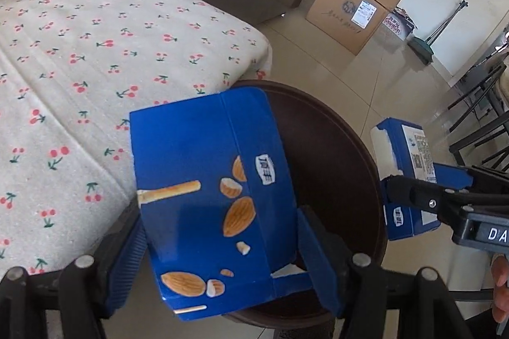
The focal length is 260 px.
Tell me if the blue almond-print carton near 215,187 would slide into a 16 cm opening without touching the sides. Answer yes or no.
Yes
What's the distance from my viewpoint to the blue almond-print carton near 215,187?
10.5 cm
